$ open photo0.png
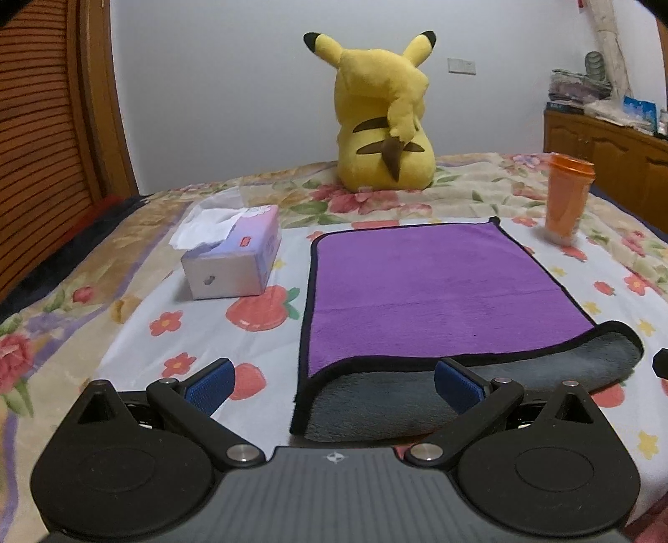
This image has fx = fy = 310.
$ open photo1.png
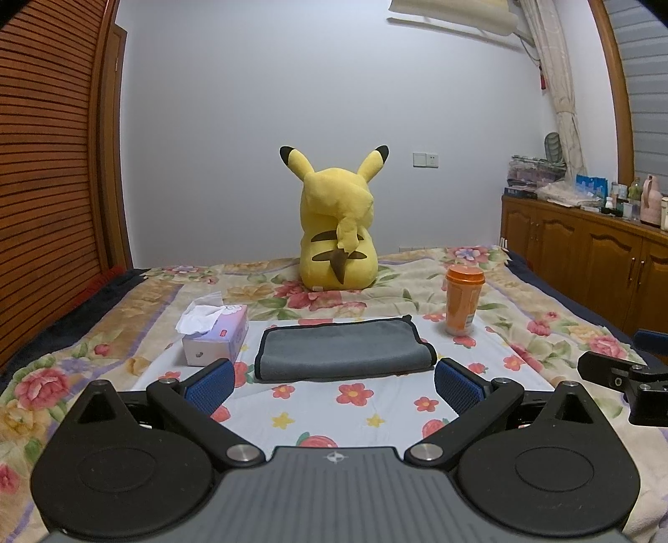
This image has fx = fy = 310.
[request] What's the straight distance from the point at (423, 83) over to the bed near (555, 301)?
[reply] About 59.4 inches.
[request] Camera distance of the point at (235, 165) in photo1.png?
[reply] About 61.6 inches.
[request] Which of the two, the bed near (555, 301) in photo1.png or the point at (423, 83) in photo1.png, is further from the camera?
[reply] The point at (423, 83) in photo1.png.
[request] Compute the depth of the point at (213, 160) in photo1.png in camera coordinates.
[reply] About 60.7 inches.
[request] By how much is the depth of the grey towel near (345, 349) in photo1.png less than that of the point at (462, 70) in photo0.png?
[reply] 28.1 inches.
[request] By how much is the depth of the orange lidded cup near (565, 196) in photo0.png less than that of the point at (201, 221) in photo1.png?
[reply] 51.0 inches.
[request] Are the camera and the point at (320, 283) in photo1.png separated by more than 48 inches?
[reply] No.
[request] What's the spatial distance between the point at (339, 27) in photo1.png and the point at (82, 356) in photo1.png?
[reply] About 79.2 inches.
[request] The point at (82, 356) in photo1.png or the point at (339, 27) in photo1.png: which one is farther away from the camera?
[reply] The point at (339, 27) in photo1.png.
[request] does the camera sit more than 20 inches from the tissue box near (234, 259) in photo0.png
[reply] No.
